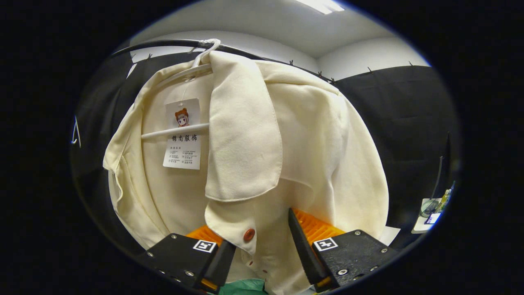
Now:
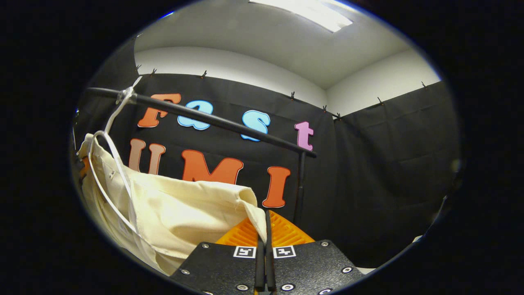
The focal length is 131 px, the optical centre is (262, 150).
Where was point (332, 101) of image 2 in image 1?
[324, 68]
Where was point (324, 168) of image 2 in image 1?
hidden
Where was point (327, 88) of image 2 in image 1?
[318, 58]
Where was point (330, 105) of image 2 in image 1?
[324, 71]
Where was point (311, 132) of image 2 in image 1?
hidden
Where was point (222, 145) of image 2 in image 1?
hidden
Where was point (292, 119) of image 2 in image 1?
hidden
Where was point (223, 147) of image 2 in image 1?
hidden
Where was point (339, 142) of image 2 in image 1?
hidden
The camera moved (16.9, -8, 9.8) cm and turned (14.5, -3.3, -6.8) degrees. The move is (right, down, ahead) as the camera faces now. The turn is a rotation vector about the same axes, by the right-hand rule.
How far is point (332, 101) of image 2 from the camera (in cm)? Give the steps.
In image 1: (324, 68)
Lens distortion: too large to triangulate
Depth ≈ 200.6 cm
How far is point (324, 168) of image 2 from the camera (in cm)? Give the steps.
In image 1: hidden, so can't triangulate
Depth ≈ 101.6 cm
